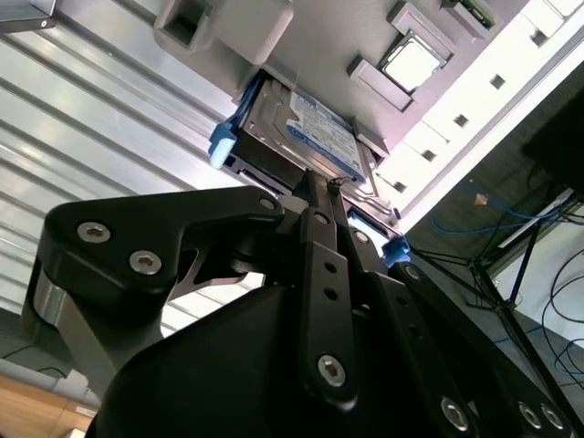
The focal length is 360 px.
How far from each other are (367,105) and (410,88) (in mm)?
35

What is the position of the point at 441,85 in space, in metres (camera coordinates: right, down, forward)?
(0.121, -0.106, 0.289)

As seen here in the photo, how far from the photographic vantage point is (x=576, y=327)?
1380 mm

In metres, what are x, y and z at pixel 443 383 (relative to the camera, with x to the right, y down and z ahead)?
(0.030, 0.033, 0.070)

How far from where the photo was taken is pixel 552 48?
280 millimetres

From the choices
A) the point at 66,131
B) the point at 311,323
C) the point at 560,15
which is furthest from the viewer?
the point at 66,131

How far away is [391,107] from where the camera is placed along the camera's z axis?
0.294 metres

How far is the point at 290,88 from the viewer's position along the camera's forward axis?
261 mm

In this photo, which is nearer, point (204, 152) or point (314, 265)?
point (314, 265)

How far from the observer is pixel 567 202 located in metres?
0.975

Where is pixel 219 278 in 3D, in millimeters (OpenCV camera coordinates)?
(-21, 18, 108)

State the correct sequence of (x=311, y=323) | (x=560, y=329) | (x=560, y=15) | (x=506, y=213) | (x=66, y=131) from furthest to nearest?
(x=560, y=329) → (x=506, y=213) → (x=66, y=131) → (x=560, y=15) → (x=311, y=323)

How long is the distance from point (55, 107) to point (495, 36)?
0.369m

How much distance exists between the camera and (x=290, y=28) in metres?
0.273

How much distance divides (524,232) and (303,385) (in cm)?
121.9

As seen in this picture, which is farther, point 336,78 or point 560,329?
point 560,329

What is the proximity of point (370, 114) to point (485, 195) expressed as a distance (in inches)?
45.05

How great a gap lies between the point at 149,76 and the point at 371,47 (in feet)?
0.602

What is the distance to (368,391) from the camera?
7.1 centimetres

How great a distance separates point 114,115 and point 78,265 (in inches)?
11.63

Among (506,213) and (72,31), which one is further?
(506,213)

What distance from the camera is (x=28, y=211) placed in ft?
1.234

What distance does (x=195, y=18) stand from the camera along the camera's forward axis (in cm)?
26.0
